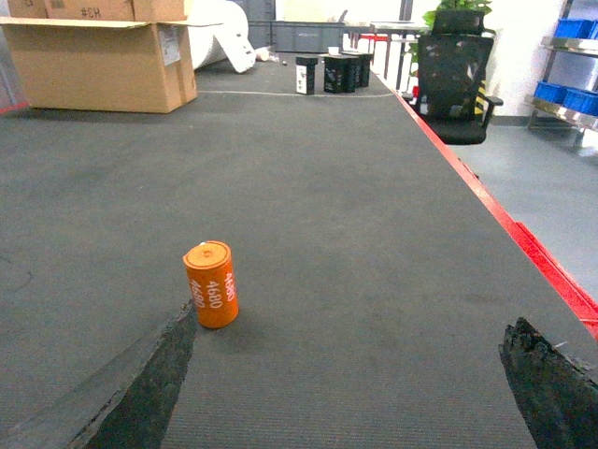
<question>What's the camera depth reading for the spot at column 570, row 408 (centimetres)? Leave out the unit.</question>
<answer>7.6</answer>
<question>The spot at column 561, row 303 or the spot at column 549, row 431: which one is nearer the camera?</question>
<answer>spot at column 549, row 431</answer>
<question>Is the spot at column 166, row 273 more remote from the camera than the spot at column 358, row 367?</question>
<answer>yes</answer>
<question>Depth of the spot at column 145, row 14 from the viewer (centimetres)? Leave out the unit.</question>
<answer>103.0</answer>
<question>If you measured straight from the spot at column 145, row 14 to the spot at column 549, row 431 with a ruler, what would you get (centimetres)? Leave out the unit.</question>
<answer>125.1</answer>
<question>How far from the camera would you say the spot at column 224, row 120 is (centimetres)? Leave out the unit.</question>
<answer>109.8</answer>
